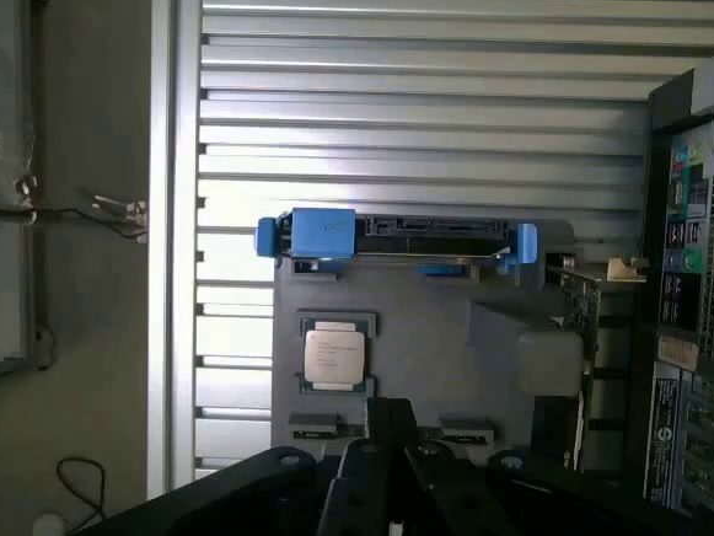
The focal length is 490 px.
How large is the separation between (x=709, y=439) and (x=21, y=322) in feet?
4.046

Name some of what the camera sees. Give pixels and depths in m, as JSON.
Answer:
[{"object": "loose CPU", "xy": [333, 354], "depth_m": 0.340}, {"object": "case wall", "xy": [692, 347], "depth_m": 0.305}, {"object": "blue-railed hard drive", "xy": [391, 239], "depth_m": 0.204}]

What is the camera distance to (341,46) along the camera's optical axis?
1.176 feet

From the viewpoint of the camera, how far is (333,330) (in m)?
0.341

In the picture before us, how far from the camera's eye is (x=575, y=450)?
0.920 feet

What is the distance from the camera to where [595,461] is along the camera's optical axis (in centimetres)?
36.2

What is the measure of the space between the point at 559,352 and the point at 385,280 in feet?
0.515

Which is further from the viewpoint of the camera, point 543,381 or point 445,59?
point 445,59

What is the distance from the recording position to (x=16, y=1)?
1.069 m

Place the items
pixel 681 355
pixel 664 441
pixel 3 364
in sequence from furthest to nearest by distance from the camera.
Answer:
1. pixel 3 364
2. pixel 664 441
3. pixel 681 355

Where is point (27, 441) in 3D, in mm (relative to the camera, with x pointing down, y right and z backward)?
(444, -841, -1194)

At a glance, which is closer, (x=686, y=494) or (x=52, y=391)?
(x=686, y=494)

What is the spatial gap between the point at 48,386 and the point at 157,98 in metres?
1.124

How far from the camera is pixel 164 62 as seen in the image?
0.356 metres

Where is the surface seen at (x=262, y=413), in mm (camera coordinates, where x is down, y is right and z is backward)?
(112, -73, -366)

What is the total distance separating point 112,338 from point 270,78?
1.031 m

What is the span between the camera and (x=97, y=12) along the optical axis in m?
1.146

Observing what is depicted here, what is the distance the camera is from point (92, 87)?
1148 millimetres
